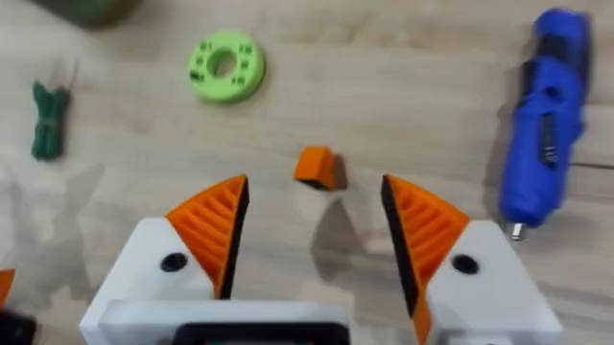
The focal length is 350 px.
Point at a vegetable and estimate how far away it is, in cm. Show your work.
Position in the image: (51, 121)
Edges: (50, 159), (51, 89)
Span in the image = √((51 − 50)² + (159 − 89)²) = 70 px
Physical span ≈ 9.0 cm
Distance from the camera = focal length × physical span / span in the image = 350 × 9.0 / 70 = 45.0 cm
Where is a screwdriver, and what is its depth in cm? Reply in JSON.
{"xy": [545, 114], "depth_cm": 29.8}
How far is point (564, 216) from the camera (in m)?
0.32
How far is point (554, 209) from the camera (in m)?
0.29
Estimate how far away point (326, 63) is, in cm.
39.5
